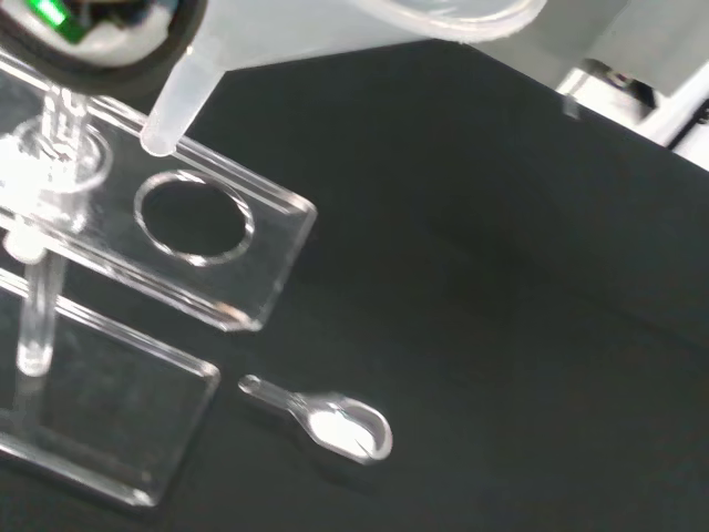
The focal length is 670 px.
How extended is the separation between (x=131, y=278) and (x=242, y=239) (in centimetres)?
9.2

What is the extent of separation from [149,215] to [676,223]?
60.7 centimetres

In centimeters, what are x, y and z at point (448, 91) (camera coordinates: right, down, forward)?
(10.2, -19.8, 76.2)

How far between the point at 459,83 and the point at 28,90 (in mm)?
462

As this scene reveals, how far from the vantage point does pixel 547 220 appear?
701mm

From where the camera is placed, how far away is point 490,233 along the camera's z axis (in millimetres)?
648

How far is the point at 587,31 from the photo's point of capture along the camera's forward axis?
0.967m

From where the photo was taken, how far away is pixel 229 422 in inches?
16.91

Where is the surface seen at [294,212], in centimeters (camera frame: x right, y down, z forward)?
(-5.2, -4.5, 55.8)

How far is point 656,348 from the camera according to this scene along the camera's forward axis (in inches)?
25.59

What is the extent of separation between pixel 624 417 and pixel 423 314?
0.641ft

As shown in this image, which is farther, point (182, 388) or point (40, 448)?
point (182, 388)

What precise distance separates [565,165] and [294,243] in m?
0.384

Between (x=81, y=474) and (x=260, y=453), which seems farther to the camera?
(x=260, y=453)

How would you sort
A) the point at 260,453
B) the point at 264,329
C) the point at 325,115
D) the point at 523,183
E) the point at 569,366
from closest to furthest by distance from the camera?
1. the point at 260,453
2. the point at 264,329
3. the point at 569,366
4. the point at 325,115
5. the point at 523,183

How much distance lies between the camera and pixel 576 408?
1.844ft

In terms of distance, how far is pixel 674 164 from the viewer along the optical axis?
88.3 centimetres

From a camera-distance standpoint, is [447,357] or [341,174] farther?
[341,174]

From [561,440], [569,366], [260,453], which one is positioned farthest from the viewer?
[569,366]

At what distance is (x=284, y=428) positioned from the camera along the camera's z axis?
443 mm

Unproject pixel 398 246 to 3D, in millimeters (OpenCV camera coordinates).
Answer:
(35, -18, 586)

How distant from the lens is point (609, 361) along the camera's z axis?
612 millimetres

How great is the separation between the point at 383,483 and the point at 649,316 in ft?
1.202
